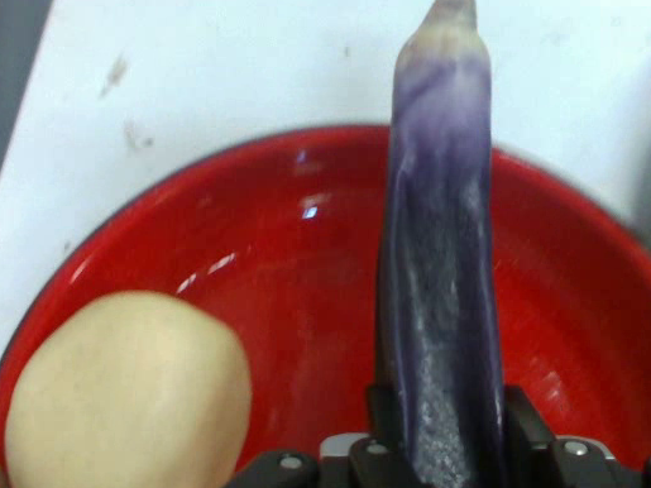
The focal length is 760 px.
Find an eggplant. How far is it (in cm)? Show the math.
Position in the image: (443, 278)
Endpoints: (379, 264), (490, 260)
Size in the image = √((490 - 379)² + (264 - 260)²) = 111 px
Actual size ≈ 2.6 cm
Depth = focal length × actual size / size in the image = 760 × 2.6 / 111 = 17.8 cm
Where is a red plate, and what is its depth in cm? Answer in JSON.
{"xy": [621, 316], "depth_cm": 26.3}
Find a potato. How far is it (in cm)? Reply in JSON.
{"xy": [121, 427], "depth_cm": 22.6}
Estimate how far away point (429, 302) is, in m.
0.175
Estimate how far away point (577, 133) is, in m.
0.307
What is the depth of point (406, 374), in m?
0.170
